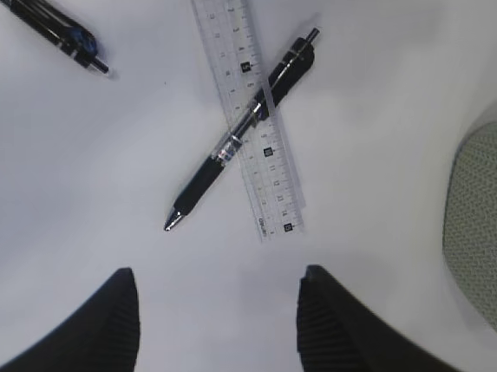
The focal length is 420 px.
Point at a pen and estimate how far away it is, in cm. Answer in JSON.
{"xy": [62, 30], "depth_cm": 21.2}
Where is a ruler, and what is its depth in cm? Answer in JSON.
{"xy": [224, 19], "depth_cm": 23.4}
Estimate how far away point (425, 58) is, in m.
0.267
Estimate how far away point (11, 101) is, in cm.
22.7
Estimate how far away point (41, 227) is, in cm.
25.5
